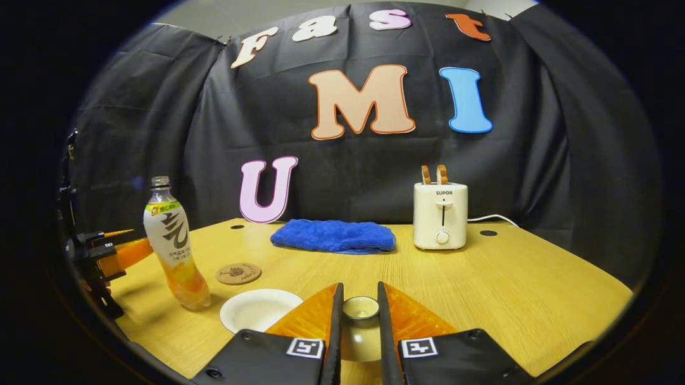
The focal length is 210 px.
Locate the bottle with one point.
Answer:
(175,250)

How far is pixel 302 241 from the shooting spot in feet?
1.703

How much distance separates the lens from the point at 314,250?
0.503 meters

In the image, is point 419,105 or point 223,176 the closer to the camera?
point 419,105

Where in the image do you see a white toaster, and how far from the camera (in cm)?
(440, 217), 41.3 cm

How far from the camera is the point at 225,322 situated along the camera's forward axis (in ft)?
0.449

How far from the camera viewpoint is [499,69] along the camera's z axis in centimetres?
48.2

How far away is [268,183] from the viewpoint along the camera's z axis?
875 millimetres

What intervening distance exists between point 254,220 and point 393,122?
0.743 meters

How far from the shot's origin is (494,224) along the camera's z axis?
0.567 m

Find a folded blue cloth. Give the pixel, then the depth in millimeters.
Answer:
(333,235), 535 millimeters

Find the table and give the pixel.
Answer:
[526, 294]

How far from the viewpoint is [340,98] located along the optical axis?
728mm

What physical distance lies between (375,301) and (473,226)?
64.5cm

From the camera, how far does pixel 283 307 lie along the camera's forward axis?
18.8cm

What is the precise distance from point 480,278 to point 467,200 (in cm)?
20.9

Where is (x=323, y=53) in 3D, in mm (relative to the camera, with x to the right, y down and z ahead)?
(-107, -729, 731)

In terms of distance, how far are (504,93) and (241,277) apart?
102.2cm

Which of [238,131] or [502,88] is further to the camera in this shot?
[238,131]

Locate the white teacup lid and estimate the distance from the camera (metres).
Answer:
(361, 337), 0.094 metres

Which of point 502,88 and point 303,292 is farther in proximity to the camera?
point 502,88

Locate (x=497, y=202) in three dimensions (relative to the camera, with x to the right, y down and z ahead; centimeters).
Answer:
(55.4, 3.7, 57.5)
